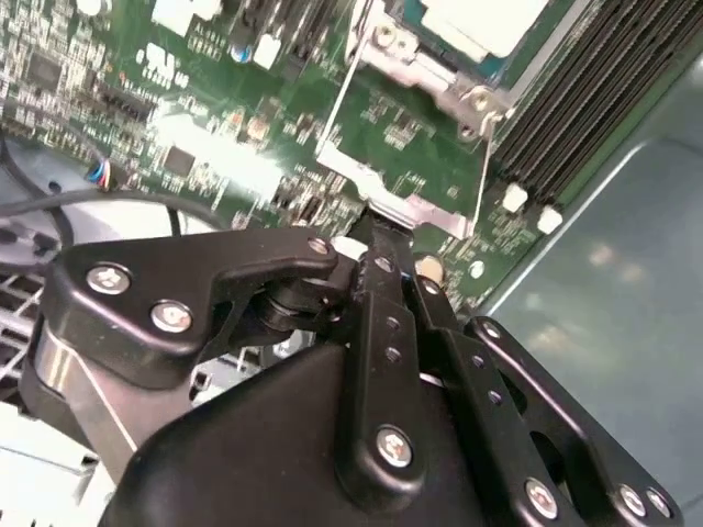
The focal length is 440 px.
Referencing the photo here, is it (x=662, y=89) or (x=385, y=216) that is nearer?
(x=385, y=216)

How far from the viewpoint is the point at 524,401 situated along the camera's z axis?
0.340 ft

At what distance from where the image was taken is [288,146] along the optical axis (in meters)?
0.186

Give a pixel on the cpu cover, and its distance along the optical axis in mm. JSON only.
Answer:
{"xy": [409, 67], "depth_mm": 168}

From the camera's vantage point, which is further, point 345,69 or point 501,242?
point 501,242

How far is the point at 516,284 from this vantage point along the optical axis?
0.216 metres

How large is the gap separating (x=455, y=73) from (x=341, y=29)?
0.155ft

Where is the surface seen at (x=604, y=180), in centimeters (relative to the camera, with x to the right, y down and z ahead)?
(11.3, -3.6, 19.1)

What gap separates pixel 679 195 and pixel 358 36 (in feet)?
0.437

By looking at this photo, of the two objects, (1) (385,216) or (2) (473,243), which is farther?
(2) (473,243)

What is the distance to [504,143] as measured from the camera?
187 mm

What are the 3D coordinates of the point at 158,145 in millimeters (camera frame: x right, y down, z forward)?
(-81, -49, 184)

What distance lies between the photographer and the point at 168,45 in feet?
0.544

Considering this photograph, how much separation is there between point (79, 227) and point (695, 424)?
39.5 centimetres

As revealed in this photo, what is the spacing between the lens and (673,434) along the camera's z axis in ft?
0.962

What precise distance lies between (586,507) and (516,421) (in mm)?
22

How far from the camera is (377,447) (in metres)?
0.060

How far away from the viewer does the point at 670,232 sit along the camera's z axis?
17.0 cm
